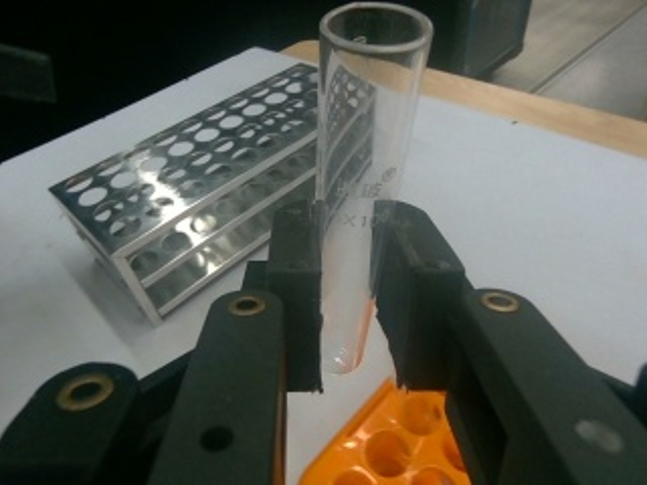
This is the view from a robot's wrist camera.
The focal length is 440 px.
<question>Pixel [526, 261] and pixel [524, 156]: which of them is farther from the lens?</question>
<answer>pixel [524, 156]</answer>
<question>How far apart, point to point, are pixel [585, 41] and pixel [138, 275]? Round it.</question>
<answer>100 inches</answer>
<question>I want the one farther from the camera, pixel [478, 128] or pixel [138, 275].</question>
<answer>pixel [478, 128]</answer>
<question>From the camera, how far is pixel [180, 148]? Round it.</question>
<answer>13 inches</answer>
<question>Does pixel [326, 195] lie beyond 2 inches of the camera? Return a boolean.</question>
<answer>true</answer>
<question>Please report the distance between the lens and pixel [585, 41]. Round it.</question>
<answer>85 inches</answer>
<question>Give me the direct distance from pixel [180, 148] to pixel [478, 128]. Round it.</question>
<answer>11 inches</answer>
